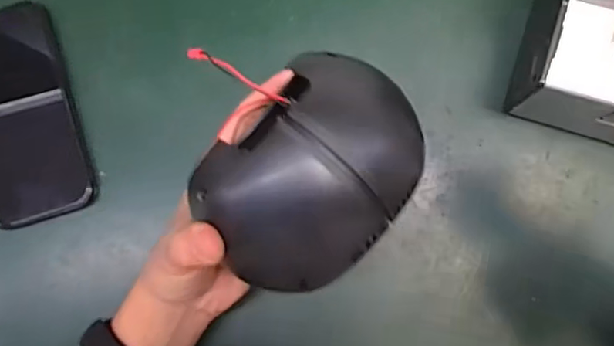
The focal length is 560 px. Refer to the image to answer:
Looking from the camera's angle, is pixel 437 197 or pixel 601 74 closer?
pixel 601 74

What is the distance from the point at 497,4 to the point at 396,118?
0.585 feet

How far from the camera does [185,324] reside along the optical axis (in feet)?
1.195

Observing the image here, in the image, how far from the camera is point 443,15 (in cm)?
40.8

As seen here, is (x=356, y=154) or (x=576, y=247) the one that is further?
(x=576, y=247)

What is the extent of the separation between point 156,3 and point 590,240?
352mm

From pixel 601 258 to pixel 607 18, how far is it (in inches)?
6.26

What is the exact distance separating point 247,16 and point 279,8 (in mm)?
25

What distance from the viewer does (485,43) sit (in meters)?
0.400

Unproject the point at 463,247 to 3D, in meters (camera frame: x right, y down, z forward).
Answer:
(0.110, 0.052, 0.398)

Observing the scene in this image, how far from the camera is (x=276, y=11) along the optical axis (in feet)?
1.367

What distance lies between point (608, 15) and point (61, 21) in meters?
0.370

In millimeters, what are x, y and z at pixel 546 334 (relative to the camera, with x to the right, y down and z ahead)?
(162, 110, 383)

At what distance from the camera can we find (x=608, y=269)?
378 mm

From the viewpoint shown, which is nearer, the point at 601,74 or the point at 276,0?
the point at 601,74

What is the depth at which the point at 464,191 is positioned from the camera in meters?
0.400

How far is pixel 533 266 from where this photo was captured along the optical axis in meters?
0.391

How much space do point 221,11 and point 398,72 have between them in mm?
138

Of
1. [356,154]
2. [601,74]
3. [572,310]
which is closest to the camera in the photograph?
[356,154]

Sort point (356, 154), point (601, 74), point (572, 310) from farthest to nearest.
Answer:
point (572, 310)
point (601, 74)
point (356, 154)

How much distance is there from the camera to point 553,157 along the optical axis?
0.393 metres

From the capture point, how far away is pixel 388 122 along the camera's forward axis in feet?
0.896

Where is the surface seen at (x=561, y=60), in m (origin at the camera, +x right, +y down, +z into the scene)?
(0.147, -0.065, 0.325)
